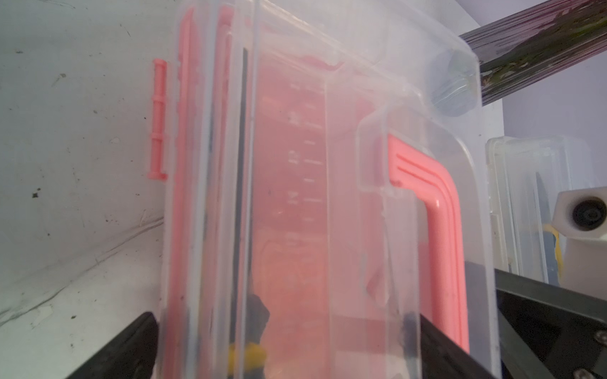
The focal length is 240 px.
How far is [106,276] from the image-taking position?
0.436 feet

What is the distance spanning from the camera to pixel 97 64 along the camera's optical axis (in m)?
0.14

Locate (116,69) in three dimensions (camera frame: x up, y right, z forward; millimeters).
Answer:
(72, -120, 144)

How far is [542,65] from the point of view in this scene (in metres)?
0.31

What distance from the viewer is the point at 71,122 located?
129mm

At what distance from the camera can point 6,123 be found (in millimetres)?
113

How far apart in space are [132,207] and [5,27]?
109 millimetres

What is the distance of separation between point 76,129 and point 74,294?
0.292ft

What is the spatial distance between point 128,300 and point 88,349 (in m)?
0.03

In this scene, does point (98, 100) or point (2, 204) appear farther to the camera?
point (98, 100)

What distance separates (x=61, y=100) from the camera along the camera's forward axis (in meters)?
0.13

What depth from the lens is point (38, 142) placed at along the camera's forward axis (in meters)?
0.12

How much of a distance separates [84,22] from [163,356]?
0.597 feet

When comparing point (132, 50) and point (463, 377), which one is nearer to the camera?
point (463, 377)

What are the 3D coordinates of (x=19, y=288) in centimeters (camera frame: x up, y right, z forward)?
(-4.8, -14.7, 11.1)

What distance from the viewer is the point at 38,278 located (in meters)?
0.12

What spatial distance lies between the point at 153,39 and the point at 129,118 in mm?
57

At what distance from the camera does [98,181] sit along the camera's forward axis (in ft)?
0.44

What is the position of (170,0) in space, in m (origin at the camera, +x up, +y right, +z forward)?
(0.128, -0.097, 0.166)

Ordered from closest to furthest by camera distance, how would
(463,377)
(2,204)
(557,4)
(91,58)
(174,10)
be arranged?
(463,377) → (2,204) → (91,58) → (174,10) → (557,4)

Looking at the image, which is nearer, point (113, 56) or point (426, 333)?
point (426, 333)

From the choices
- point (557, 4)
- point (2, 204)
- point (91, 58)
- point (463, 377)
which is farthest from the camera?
point (557, 4)
